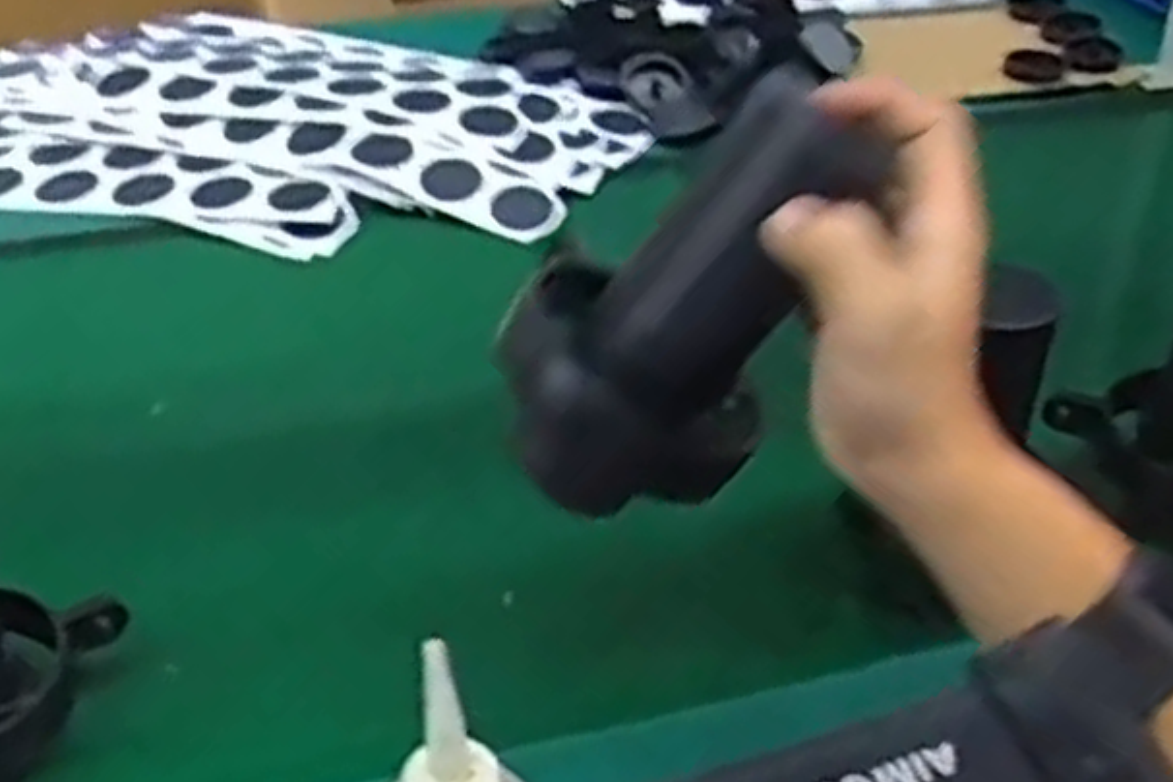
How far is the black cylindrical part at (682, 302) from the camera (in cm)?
45.4
